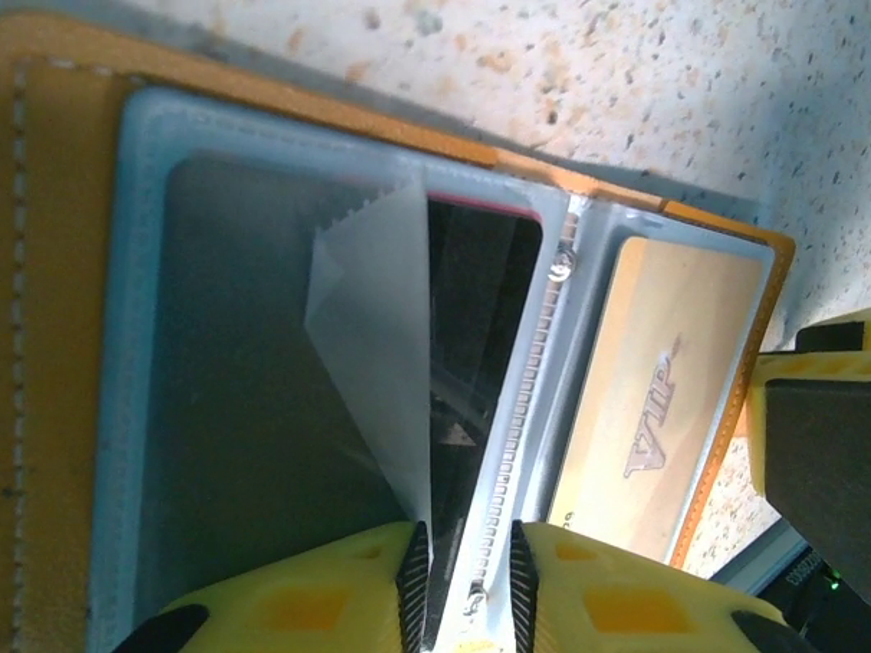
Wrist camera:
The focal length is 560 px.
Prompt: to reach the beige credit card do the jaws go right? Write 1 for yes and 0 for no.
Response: 1

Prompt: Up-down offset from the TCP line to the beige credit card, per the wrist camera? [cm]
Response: 2.0 centimetres up

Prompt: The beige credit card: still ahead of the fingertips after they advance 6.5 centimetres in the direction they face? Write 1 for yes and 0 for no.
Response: 0

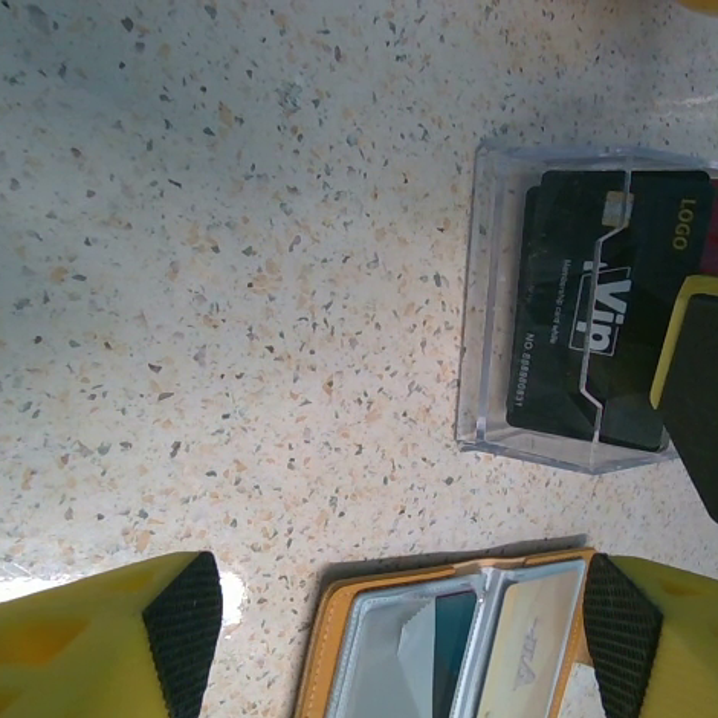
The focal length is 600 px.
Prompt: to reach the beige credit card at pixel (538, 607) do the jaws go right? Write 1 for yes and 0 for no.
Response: 1

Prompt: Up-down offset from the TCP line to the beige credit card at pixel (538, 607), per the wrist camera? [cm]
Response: 13.5 centimetres down

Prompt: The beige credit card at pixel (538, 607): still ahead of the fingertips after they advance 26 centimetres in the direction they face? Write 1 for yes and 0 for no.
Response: 0

